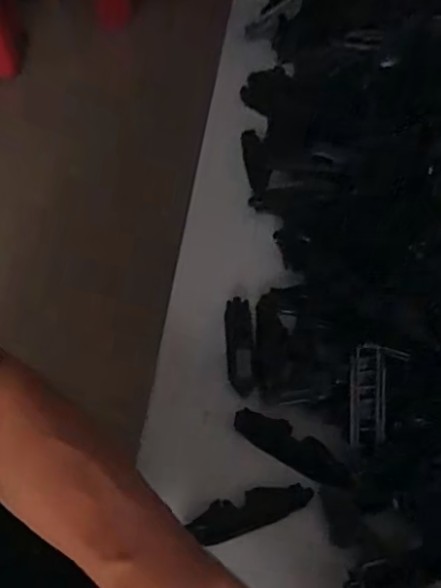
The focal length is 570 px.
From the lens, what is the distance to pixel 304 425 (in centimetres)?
35.5

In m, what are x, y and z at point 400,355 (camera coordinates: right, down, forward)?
(0.109, 0.041, 0.358)

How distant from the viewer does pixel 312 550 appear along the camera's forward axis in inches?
12.52

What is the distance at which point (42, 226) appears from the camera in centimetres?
42.1

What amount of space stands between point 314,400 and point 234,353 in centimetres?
6.8

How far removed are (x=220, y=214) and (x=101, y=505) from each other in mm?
302

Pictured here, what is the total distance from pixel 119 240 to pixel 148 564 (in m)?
0.24

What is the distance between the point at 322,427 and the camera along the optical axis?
34.9 centimetres

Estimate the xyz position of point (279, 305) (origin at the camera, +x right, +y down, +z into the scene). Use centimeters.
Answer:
(4.3, 1.3, 43.8)

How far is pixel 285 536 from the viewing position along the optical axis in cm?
32.5

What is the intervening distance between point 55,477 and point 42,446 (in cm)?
1.8

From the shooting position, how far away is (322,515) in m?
0.32

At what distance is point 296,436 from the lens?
355 mm

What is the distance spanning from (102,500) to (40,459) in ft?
0.13

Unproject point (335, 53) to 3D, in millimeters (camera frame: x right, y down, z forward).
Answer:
(119, -237, 700)

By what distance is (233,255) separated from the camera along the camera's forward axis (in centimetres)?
47.4

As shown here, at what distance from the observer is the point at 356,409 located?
1.117ft
